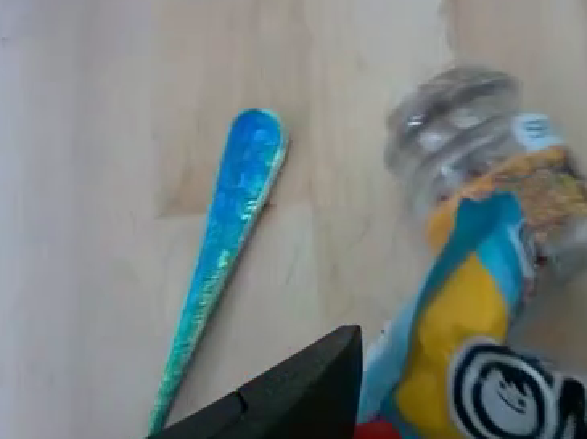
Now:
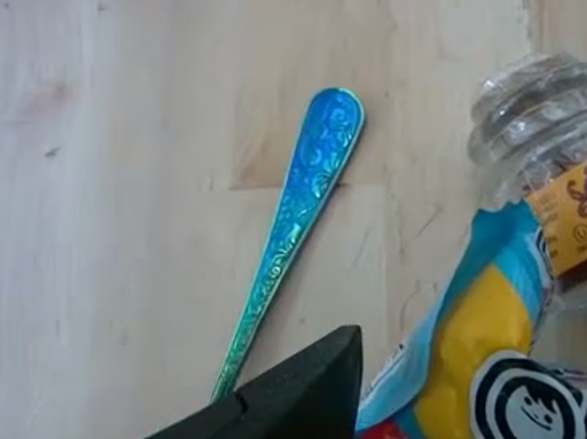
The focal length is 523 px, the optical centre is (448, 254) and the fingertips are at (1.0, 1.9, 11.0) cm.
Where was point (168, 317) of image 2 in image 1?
[95, 354]
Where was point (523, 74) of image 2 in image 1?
[431, 86]
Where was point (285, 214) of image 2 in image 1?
[213, 239]
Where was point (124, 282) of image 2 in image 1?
[46, 321]
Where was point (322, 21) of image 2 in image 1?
[238, 43]
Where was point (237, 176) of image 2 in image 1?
[160, 205]
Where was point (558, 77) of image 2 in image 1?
[465, 87]
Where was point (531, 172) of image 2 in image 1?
[444, 182]
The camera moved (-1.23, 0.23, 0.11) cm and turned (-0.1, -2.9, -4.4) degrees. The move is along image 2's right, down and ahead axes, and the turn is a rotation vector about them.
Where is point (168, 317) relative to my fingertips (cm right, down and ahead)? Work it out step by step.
Same point in image 1: (95, 354)
Lens distortion: small
Without the rotation = (95, 354) rotated by (0.1, 2.9, 4.4) degrees = (126, 324)
Parallax in x = 126 - 168 = -42 px
Pixels from centre = 126 - 448 = -322 px
Depth = (focal length * move right - pixels from centre * move ahead) / parallax = (523 * (-1.23) - (-322) * 0.11) / (-42) = (-643.29 - (-35.42)) / (-42) = -607.87 / (-42) = 14.5 cm
Right of the camera = (x - centre x) * depth / focal length = (168 - 448) * 14.5 / 523 = -7.8 cm
Down from the camera = (y - centre y) * depth / focal length = (317 - 254) * 14.5 / 523 = 1.7 cm
From the fingertips = (right, down, depth) - fingertips = (-7.8, 1.7, 14.5) - (1.0, 1.9, 11.0) = (-8.8, -0.2, 3.5) cm
Would closing now pinch that exact spot? no
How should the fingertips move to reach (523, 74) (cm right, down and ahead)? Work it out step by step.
Same point in image 1: (431, 86)
Lens distortion: small
Without the rotation = (431, 86) rotated by (0.1, 2.9, 4.4) degrees = (470, 85)
Parallax in x = 470 - 523 = -53 px
Pixels from centre = 470 - 448 = 22 px
Depth = (focal length * move right - pixels from centre * move ahead) / parallax = (523 * (-1.23) - 22 * 0.11) / (-53) = (-643.29 - 2.42) / (-53) = -645.71 / (-53) = 12.2 cm
Right of the camera = (x - centre x) * depth / focal length = (523 - 448) * 12.2 / 523 = 1.7 cm
Down from the camera = (y - centre y) * depth / focal length = (74 - 254) * 12.2 / 523 = -4.2 cm
From the fingertips = (right, down, depth) - fingertips = (1.7, -4.2, 12.2) - (1.0, 1.9, 11.0) = (0.7, -6.1, 1.2) cm
Would closing now pinch that exact spot? no
